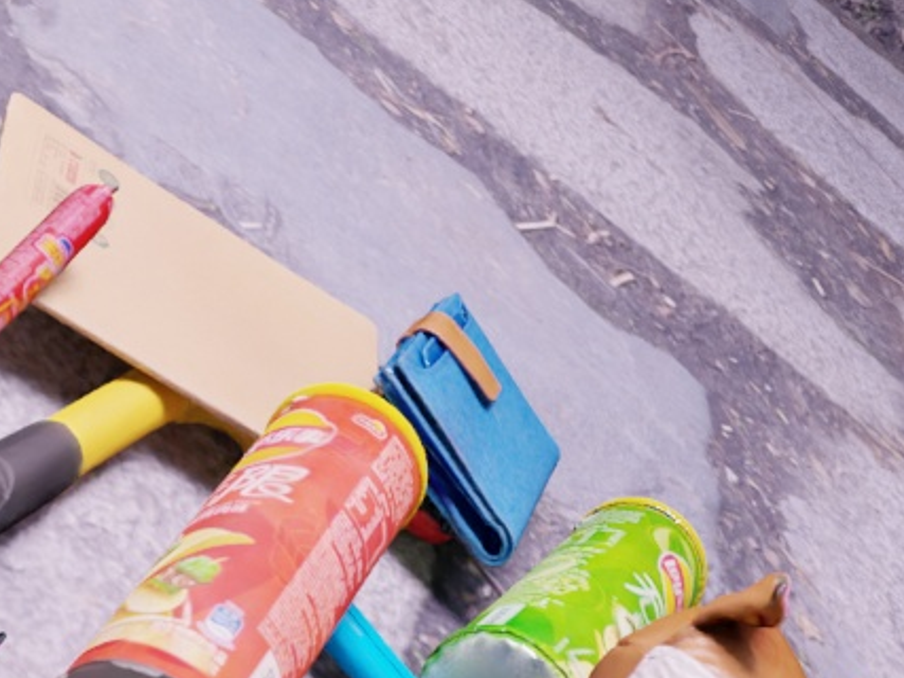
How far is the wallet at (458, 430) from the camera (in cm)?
91.4
